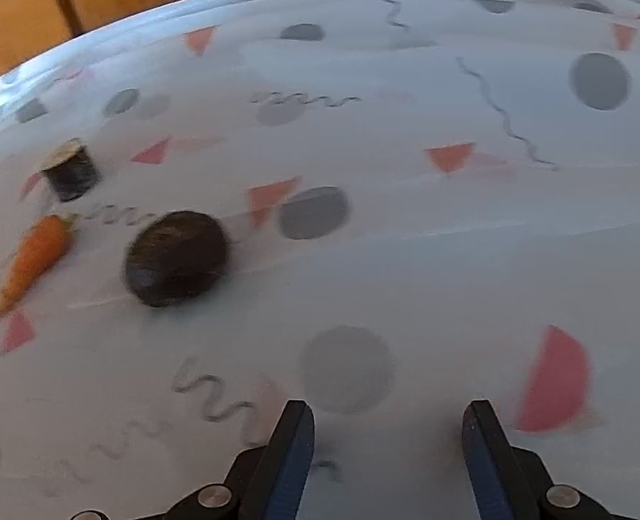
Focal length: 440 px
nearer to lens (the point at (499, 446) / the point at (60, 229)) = the point at (499, 446)
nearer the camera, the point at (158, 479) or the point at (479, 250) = the point at (158, 479)
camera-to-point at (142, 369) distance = 15.1 cm
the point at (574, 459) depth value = 10.2 cm
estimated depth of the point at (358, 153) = 20.7 cm
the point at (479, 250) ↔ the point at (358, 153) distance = 8.0 cm
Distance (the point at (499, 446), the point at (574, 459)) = 4.0 cm
